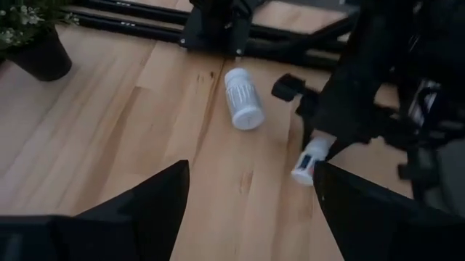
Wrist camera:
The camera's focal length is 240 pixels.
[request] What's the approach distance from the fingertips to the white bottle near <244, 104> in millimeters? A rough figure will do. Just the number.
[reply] 249
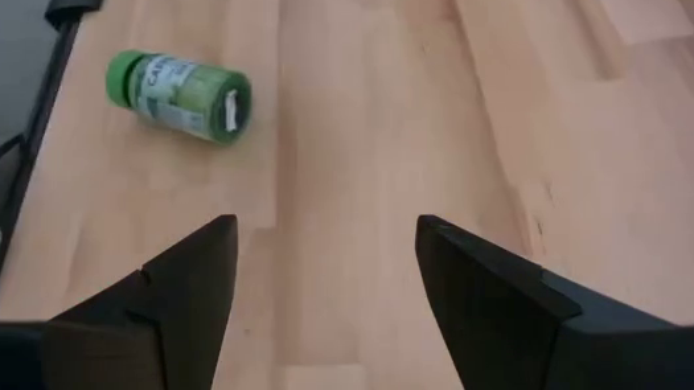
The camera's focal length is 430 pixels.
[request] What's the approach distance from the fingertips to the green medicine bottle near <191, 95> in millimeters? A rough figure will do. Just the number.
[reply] 170
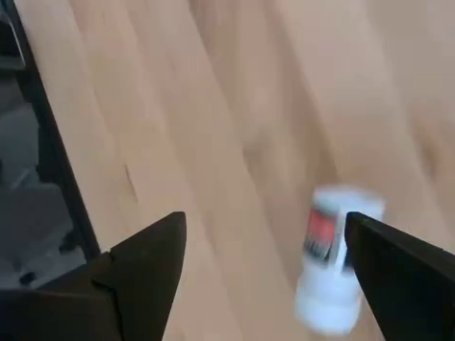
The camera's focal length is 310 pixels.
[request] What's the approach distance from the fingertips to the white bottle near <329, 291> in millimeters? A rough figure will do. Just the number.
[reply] 23
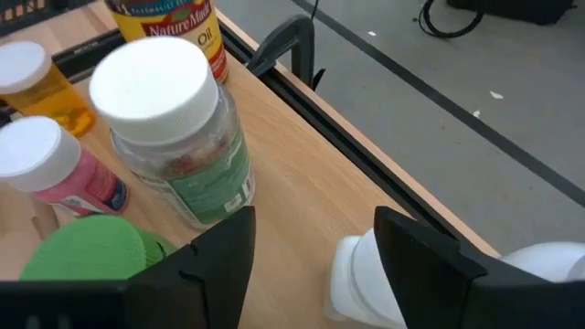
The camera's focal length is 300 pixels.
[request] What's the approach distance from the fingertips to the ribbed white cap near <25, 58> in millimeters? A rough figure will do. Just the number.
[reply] 121
